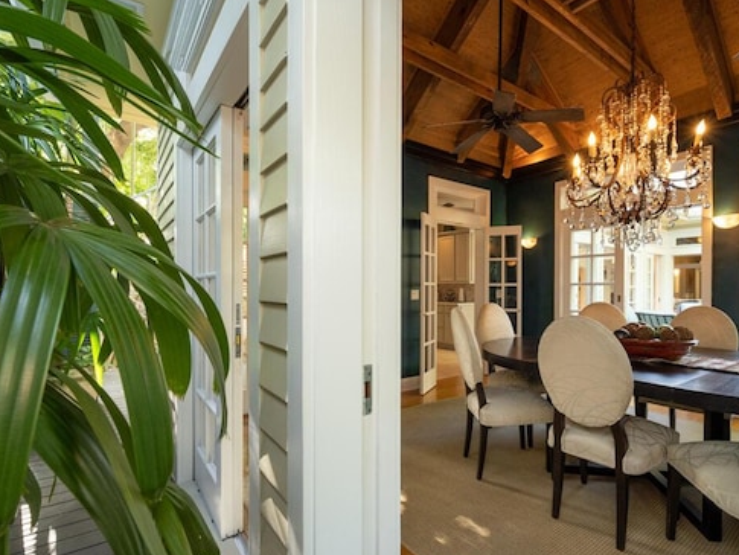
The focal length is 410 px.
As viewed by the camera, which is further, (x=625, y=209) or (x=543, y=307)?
(x=543, y=307)

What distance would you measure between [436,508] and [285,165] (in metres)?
2.00

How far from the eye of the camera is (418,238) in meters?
5.12

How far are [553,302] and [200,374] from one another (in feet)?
15.7

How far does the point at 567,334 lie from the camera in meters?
1.89

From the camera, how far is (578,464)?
2.62 metres

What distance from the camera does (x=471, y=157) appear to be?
18.9 feet

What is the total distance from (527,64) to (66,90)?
5359 millimetres

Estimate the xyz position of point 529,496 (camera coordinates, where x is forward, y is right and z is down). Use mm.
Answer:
(2252, 918, 1247)

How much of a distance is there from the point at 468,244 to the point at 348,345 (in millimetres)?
7317

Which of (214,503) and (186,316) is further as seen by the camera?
(214,503)

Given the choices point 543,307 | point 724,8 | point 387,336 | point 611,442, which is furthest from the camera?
point 543,307

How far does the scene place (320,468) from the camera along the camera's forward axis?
34.1 inches

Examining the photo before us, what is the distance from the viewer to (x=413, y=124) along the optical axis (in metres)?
4.84

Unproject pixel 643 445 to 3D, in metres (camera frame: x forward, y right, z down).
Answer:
(1.79, 1.28, 0.78)

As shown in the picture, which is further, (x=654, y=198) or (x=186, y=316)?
(x=654, y=198)

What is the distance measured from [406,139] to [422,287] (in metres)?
1.78

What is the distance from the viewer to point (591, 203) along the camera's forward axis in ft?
10.7

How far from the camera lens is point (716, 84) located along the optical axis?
3.73 metres

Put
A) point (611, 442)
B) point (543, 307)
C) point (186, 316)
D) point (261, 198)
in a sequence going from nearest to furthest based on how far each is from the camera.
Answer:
point (186, 316) < point (261, 198) < point (611, 442) < point (543, 307)

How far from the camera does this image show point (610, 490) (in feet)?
7.46

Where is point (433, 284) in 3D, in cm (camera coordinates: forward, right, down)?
(517, 83, 9)

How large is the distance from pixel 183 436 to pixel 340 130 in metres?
2.11
